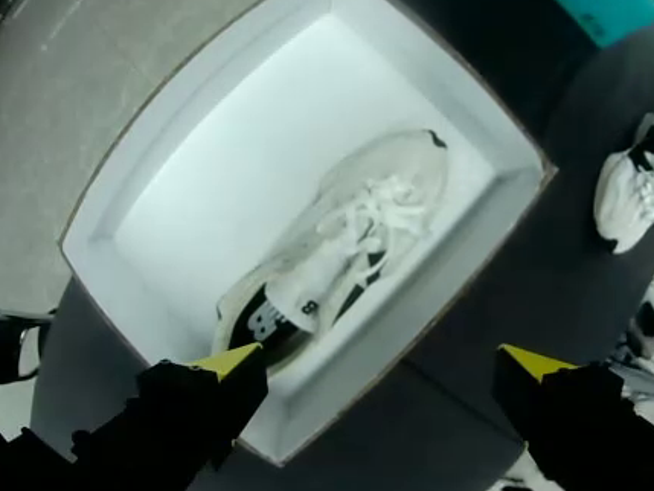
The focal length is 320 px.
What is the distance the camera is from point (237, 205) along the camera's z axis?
0.33 metres

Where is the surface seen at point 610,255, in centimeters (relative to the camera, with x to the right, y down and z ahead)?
(41.7, 2.2, 34.2)

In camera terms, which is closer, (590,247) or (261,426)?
(261,426)

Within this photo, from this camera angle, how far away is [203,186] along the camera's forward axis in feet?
1.07

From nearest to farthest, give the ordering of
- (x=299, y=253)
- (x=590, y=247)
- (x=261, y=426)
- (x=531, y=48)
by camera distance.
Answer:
1. (x=299, y=253)
2. (x=261, y=426)
3. (x=531, y=48)
4. (x=590, y=247)

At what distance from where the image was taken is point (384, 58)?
315 millimetres

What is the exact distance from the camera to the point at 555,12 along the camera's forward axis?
306 mm

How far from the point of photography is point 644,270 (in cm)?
34.7

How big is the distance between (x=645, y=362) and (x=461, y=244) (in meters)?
1.20

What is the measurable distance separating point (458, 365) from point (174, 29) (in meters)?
1.46

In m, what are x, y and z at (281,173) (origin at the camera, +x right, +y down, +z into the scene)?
(-0.049, -0.074, 0.326)

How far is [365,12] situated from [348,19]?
42 mm

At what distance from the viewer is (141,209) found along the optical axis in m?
0.33

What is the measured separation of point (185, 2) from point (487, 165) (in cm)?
141.7

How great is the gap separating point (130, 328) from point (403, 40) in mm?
371

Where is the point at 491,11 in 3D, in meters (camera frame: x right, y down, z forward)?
(0.209, -0.320, 0.309)

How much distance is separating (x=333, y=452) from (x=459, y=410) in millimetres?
173

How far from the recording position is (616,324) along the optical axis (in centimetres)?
35.4

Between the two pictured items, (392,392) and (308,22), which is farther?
(392,392)

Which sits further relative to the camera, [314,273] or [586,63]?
[586,63]

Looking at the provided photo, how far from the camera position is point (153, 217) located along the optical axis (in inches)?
12.85

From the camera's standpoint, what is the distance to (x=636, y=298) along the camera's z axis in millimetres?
351

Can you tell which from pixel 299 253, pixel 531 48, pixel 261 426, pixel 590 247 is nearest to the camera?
pixel 299 253
